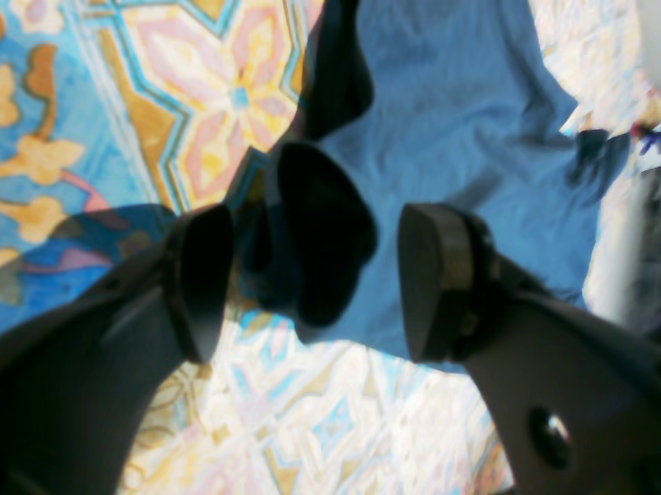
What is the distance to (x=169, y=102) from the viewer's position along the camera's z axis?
125 millimetres

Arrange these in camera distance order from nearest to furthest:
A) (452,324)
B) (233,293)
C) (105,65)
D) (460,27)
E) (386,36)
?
1. (452,324)
2. (105,65)
3. (233,293)
4. (386,36)
5. (460,27)

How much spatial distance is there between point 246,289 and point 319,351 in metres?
0.061

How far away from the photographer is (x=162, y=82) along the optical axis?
4.84 inches

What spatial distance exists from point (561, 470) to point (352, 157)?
13.6cm

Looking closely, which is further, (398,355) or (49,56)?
(398,355)

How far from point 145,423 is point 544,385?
0.128 metres

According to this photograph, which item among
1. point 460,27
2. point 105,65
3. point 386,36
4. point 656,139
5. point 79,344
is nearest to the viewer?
point 79,344

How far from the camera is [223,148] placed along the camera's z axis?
14.1 centimetres

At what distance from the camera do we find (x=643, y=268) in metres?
1.250

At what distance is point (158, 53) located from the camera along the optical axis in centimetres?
12.1

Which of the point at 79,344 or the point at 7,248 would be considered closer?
the point at 79,344

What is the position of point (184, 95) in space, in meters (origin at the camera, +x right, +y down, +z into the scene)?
(-0.050, -0.052, 0.128)

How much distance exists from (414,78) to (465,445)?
325 mm

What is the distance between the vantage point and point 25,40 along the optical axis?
0.320ft

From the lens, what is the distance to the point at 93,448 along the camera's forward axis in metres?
0.066

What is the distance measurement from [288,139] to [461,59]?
13.6 centimetres

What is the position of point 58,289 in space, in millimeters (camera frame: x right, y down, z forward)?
(-80, 12, 109)

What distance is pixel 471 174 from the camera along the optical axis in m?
0.250

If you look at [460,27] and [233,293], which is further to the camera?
[460,27]

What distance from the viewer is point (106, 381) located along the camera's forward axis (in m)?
0.068

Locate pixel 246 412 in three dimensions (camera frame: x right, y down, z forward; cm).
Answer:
(-3.7, 7.2, 16.2)

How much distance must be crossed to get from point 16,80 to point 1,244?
4.4cm
